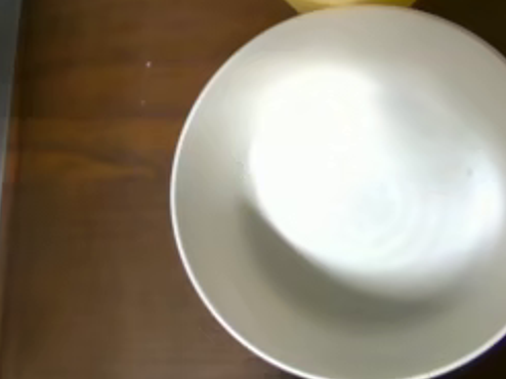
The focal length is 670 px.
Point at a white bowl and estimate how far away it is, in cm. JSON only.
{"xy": [369, 169], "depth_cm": 24.8}
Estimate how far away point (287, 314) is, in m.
0.236
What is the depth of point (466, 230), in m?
0.232
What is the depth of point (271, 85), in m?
0.241
